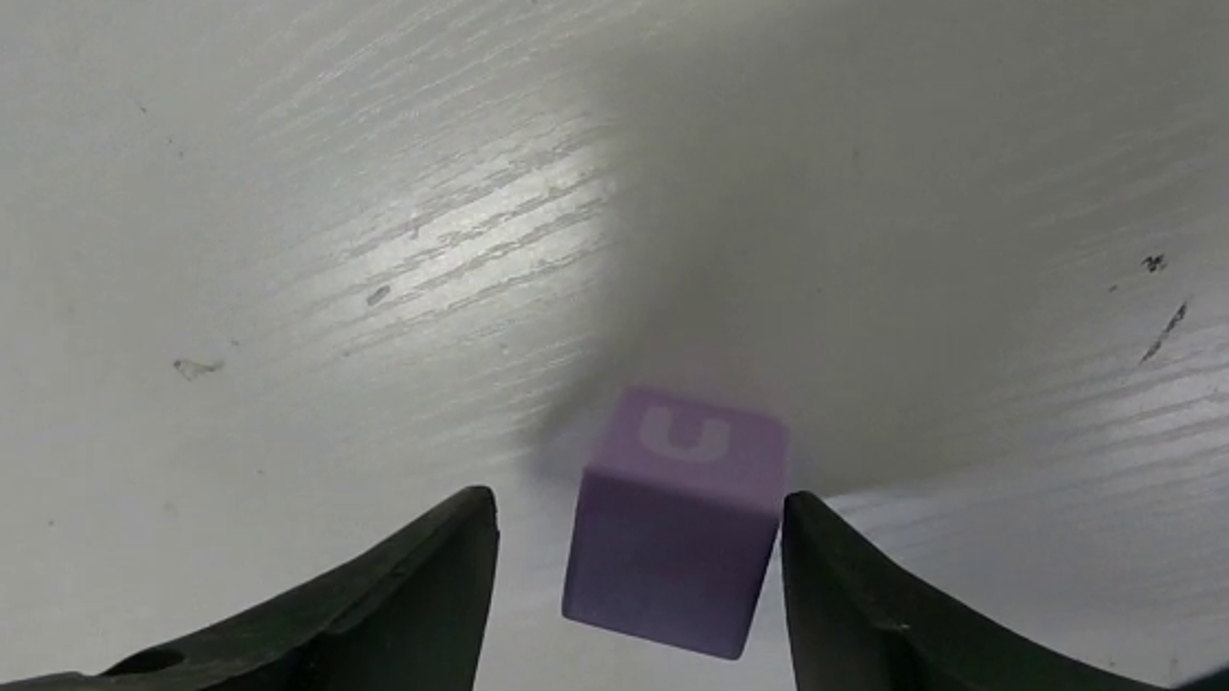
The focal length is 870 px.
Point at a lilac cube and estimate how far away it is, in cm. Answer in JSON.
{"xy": [686, 478], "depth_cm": 12.7}
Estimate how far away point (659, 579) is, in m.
0.131
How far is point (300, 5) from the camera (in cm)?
13.4
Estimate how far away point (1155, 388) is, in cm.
13.7
